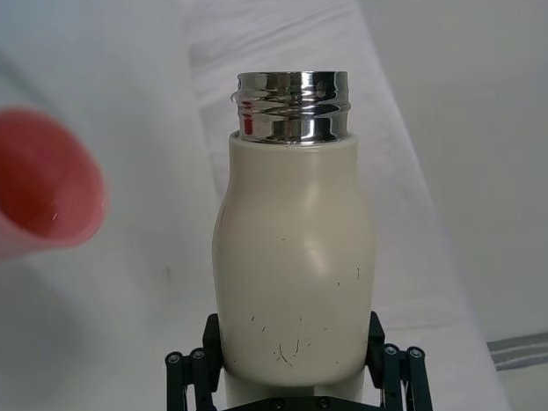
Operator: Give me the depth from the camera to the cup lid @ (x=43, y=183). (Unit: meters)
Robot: ~0.194m.
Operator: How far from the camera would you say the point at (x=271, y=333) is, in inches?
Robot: ~5.2in.
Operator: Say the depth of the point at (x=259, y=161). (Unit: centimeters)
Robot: ~12.0cm.
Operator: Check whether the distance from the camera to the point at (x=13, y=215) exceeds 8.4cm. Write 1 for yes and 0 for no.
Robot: 1
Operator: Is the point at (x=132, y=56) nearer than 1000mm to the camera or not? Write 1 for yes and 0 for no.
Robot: 1
